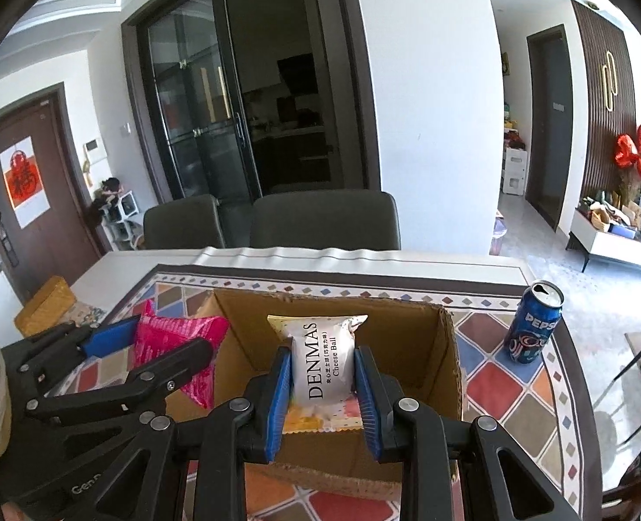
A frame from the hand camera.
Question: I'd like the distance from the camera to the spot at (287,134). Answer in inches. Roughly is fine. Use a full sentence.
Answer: The distance between the lens and the spot at (287,134) is 123in.

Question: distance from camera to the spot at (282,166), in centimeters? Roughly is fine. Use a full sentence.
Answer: The spot at (282,166) has a depth from the camera of 330cm.

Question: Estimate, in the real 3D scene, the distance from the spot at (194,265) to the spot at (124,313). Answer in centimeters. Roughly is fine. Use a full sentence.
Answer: The estimated distance from the spot at (124,313) to the spot at (194,265) is 22cm.

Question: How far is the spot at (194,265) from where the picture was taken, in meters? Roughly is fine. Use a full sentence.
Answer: The spot at (194,265) has a depth from the camera of 0.64m.

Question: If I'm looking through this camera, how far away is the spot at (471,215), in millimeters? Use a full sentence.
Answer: The distance from the camera to the spot at (471,215) is 1172mm.

